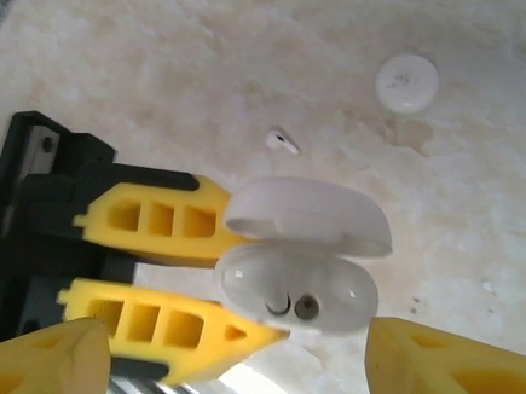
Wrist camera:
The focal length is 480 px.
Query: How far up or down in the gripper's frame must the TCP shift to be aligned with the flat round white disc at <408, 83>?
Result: 1.4 in down.
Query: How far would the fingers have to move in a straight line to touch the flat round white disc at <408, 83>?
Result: About 13.0 in.
